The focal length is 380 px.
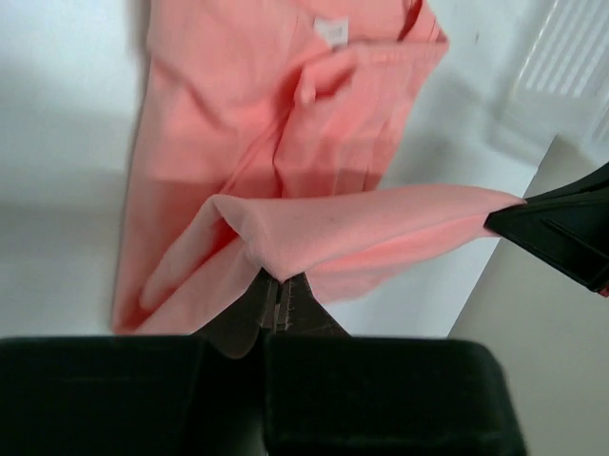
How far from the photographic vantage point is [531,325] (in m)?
0.669

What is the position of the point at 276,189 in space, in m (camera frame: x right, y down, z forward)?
(-0.016, -0.031, 0.279)

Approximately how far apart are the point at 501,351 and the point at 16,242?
774 millimetres

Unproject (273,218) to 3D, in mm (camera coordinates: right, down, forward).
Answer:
(-9, -5, 145)

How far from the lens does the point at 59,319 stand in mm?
223

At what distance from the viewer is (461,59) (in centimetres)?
35.8

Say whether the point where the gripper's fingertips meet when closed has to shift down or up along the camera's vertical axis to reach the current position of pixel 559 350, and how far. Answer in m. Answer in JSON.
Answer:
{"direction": "down", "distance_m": 0.187}

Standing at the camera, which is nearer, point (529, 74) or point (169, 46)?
point (169, 46)

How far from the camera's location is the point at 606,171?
280 mm

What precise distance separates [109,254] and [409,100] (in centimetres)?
26.6

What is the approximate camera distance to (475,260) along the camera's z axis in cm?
66.0

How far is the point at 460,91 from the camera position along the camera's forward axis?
0.381 metres

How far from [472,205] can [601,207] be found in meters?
0.100

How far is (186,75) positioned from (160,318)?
134mm

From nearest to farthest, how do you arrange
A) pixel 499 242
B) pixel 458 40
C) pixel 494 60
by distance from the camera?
pixel 458 40, pixel 494 60, pixel 499 242

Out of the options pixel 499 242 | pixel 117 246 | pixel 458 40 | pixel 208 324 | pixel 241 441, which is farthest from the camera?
pixel 499 242

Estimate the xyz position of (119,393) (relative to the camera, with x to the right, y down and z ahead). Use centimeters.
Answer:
(-1.5, 1.4, 3.1)

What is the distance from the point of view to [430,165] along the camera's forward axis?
41.1cm

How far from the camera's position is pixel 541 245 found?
10.83 inches

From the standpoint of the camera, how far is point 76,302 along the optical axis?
22.5 centimetres

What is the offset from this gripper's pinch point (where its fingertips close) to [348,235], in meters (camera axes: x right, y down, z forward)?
(0.027, -0.015, 0.011)

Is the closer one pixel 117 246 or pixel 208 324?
pixel 208 324

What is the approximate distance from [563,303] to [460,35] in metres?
0.525

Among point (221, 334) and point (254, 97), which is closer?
point (221, 334)

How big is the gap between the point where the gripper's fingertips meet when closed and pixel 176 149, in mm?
111

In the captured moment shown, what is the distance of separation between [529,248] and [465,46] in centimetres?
20.4

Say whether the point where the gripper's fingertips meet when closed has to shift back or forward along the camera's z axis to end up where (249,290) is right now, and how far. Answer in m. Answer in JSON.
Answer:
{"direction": "back", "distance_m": 0.037}
